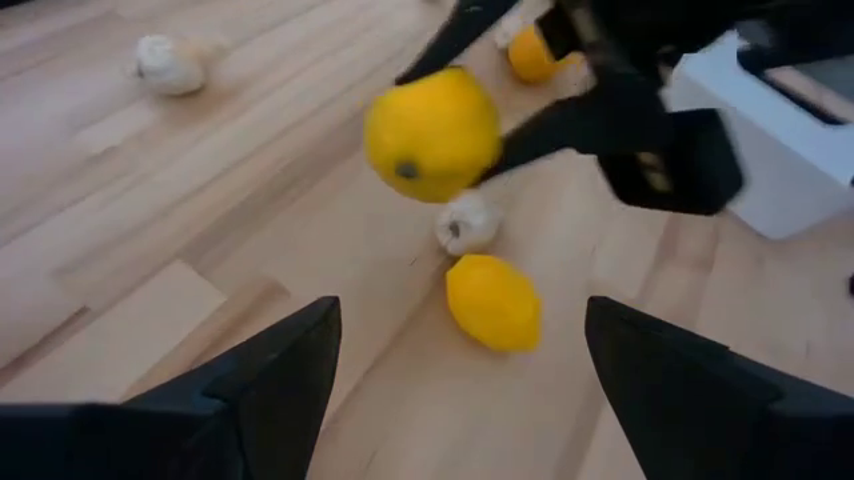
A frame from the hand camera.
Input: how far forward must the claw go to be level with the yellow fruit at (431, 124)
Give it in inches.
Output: approx. 2 in
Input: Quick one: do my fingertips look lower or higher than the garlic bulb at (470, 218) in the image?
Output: lower
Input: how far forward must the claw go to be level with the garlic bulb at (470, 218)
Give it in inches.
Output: approx. 7 in
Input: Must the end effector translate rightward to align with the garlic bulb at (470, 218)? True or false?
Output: true
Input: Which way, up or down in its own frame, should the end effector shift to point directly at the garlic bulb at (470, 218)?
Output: down
